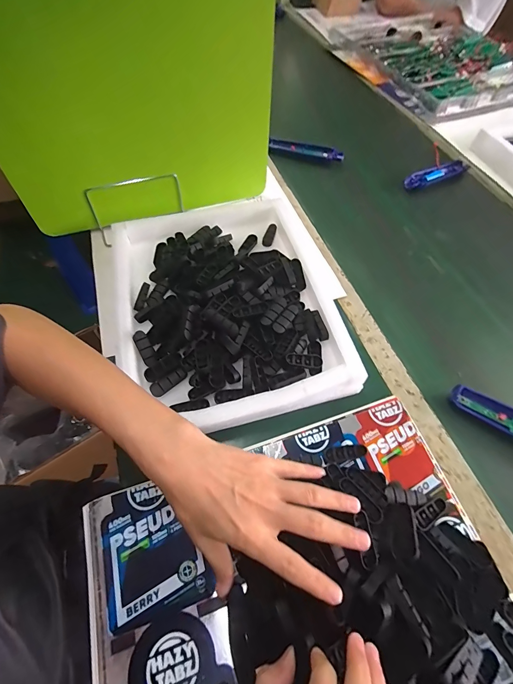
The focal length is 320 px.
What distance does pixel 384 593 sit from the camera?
27.2cm

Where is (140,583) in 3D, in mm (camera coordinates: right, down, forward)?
(-109, 227, 300)

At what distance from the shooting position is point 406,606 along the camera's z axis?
26.7 centimetres

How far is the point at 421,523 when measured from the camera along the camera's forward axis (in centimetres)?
32.0

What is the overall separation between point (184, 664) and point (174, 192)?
61.7cm

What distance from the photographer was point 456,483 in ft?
1.205

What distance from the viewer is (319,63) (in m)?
1.110

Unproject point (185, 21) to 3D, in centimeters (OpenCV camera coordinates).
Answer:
(-6.6, -30.0, 29.9)

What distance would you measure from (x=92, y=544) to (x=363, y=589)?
0.254 meters

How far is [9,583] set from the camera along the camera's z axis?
0.334 metres

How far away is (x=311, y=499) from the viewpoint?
0.283 m

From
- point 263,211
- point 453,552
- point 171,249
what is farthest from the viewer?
point 263,211

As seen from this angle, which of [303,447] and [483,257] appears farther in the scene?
[483,257]

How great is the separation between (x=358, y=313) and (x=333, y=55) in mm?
1064

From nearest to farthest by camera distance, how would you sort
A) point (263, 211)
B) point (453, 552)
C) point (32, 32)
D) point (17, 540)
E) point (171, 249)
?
1. point (32, 32)
2. point (453, 552)
3. point (17, 540)
4. point (171, 249)
5. point (263, 211)

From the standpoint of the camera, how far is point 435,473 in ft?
1.174

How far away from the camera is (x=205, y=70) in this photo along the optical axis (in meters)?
0.385

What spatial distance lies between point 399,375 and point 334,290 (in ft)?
0.514

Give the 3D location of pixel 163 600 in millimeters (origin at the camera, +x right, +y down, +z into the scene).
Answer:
(-86, 238, 295)

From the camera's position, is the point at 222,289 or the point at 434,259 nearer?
the point at 222,289

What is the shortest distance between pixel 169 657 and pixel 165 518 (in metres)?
0.106

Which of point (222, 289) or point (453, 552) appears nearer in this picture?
point (453, 552)

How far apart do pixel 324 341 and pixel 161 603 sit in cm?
32.9
